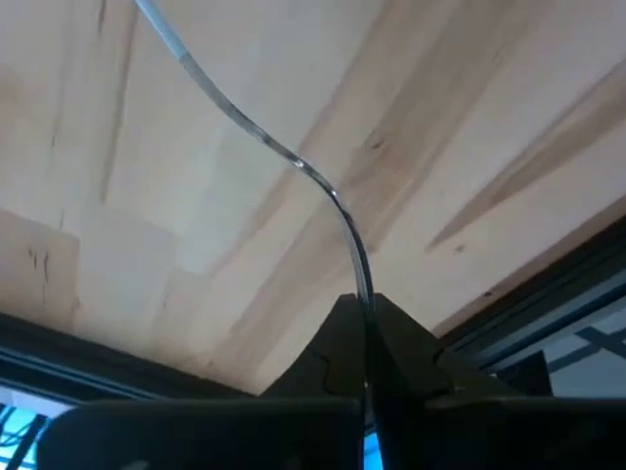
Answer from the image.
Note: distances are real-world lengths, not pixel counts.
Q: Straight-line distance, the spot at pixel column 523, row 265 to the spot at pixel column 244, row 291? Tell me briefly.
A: approx 5.1 in
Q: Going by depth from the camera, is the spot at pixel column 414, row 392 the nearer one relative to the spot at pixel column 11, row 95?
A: Yes.
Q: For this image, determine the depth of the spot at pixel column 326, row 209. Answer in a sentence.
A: It's about 6.7 in away.
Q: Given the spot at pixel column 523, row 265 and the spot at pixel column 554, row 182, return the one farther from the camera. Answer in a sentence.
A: The spot at pixel column 523, row 265 is deeper.
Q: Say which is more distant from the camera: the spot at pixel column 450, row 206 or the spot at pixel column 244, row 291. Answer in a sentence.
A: It would be the spot at pixel column 244, row 291.
